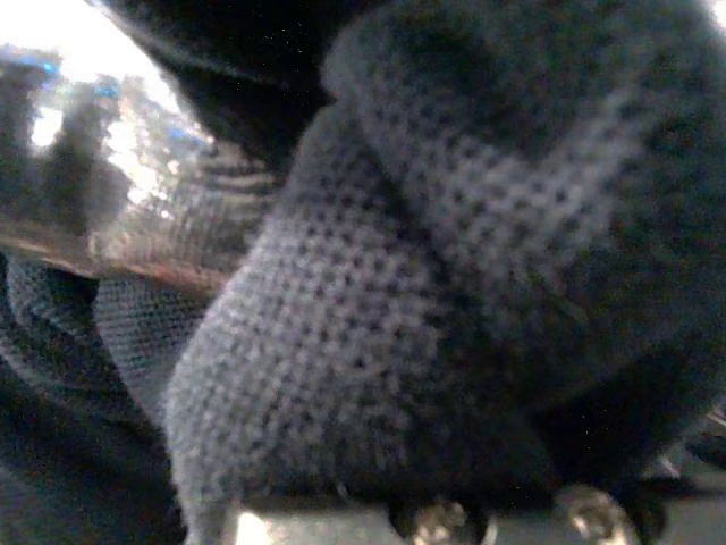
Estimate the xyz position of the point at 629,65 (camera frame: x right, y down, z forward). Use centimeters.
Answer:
(3.5, -2.7, 6.1)

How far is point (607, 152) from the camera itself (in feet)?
0.20

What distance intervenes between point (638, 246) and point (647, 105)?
0.061ft

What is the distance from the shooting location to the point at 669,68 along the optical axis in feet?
0.20

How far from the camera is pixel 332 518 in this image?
6.2cm

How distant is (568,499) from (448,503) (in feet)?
0.06

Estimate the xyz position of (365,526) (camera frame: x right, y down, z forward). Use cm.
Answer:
(0.0, 3.6, 6.3)

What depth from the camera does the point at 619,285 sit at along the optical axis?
61mm

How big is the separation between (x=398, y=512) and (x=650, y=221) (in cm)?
5.3

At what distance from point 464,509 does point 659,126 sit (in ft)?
0.19

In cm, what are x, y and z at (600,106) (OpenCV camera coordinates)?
(3.2, -2.2, 6.2)

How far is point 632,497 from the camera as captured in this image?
6.8 centimetres

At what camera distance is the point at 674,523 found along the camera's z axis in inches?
2.52

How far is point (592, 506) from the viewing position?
0.207 ft

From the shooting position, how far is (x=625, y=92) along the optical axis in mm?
61

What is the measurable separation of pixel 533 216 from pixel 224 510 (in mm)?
60

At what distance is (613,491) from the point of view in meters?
0.07

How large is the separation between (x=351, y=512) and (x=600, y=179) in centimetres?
5.6
